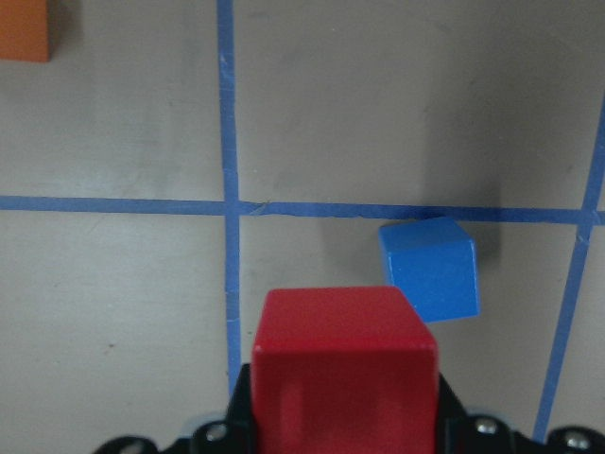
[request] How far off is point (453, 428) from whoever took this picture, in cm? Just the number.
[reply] 11.3
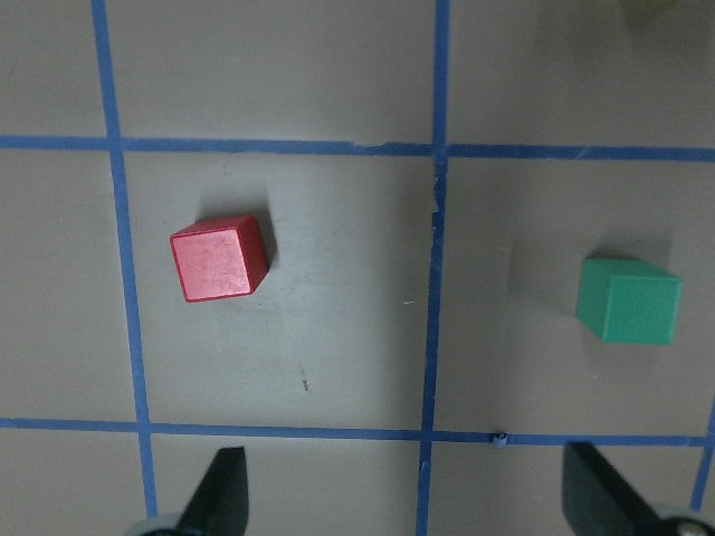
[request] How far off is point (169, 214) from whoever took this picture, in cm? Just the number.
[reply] 39.5
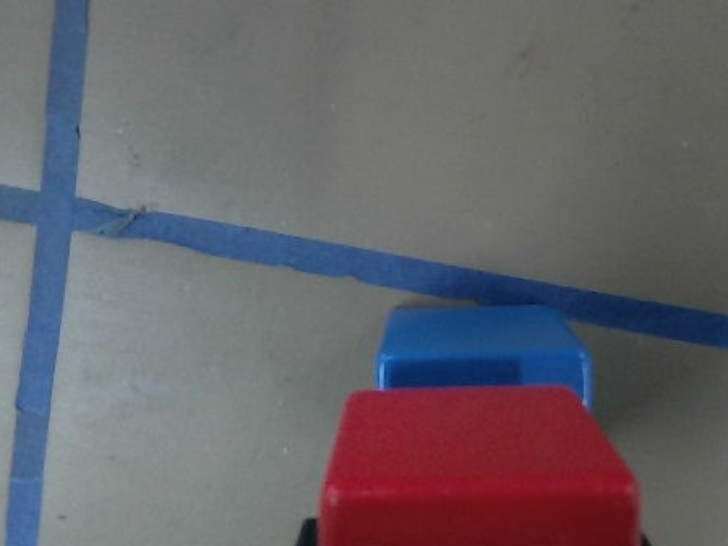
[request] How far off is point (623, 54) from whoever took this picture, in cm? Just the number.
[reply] 20.2
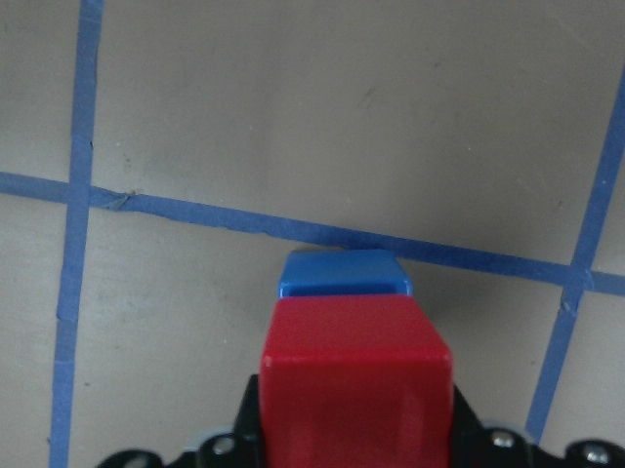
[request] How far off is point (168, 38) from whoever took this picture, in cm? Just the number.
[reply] 19.6
